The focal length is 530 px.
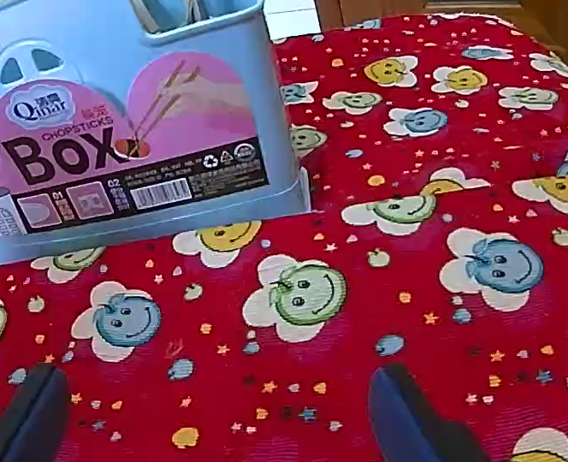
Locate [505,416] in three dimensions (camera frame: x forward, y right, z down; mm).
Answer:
(137, 66, 53)

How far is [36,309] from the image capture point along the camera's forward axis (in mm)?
212

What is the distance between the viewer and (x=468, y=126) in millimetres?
286

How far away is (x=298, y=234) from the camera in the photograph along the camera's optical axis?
0.22 m

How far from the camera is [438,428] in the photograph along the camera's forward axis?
0.09m

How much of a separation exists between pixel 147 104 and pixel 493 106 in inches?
8.12

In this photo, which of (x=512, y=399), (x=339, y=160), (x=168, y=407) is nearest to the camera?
(x=512, y=399)

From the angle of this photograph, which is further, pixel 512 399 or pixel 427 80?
pixel 427 80

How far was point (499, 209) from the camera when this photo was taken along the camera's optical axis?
0.20 metres

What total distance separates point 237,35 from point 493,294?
5.30 inches

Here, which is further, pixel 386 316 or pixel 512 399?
pixel 386 316

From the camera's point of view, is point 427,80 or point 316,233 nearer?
point 316,233

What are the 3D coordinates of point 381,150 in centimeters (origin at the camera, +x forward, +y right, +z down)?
(28.7, 5.5, -4.5)

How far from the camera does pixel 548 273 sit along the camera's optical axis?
17.5 centimetres

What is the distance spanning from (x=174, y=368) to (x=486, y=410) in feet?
0.35

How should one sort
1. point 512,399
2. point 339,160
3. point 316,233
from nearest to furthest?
point 512,399 → point 316,233 → point 339,160

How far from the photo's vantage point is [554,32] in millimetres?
1179

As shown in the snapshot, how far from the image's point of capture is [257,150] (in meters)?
0.22

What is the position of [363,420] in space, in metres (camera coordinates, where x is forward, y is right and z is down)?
(0.151, 0.025, 0.057)

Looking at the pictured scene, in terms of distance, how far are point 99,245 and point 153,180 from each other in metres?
0.05

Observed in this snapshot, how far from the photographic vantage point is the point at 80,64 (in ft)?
0.62

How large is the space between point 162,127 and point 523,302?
0.509 feet

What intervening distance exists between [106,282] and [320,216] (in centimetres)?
9.7
